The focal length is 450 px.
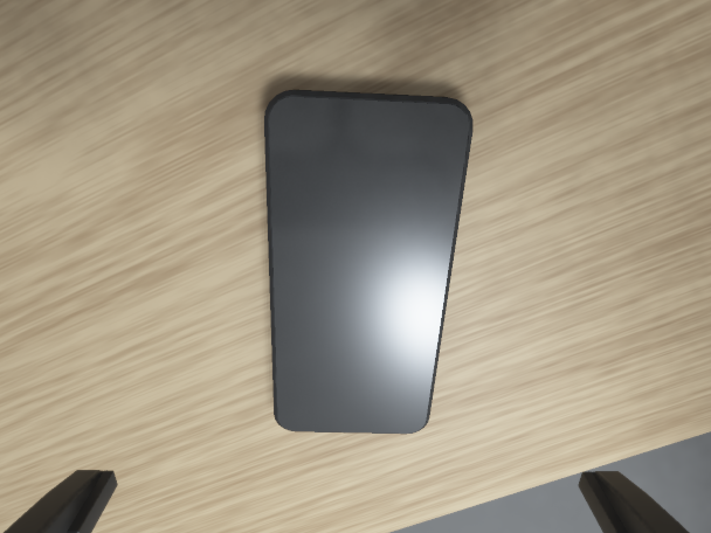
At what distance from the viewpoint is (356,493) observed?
242mm

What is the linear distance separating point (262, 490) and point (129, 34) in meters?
0.218

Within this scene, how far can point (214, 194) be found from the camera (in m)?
0.174

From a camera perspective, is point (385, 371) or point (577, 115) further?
point (385, 371)

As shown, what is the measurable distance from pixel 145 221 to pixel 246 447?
4.84 inches

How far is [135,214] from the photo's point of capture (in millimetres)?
176

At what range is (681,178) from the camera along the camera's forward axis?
0.176m

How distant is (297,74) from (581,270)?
139 millimetres

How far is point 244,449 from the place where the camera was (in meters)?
0.227

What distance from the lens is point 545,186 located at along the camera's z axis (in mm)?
176

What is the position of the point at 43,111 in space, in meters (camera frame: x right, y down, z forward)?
(-0.111, -0.055, 0.160)

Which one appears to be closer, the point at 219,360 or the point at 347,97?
the point at 347,97

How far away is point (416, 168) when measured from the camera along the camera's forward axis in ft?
0.536

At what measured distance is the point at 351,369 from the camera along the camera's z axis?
0.652ft

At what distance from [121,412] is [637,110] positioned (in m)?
0.256

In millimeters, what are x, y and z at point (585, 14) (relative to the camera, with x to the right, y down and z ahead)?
(77, -84, 152)

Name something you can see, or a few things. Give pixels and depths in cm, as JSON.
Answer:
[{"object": "phone", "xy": [360, 254], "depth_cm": 17.6}]

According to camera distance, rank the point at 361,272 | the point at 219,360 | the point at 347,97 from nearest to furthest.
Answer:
the point at 347,97 → the point at 361,272 → the point at 219,360
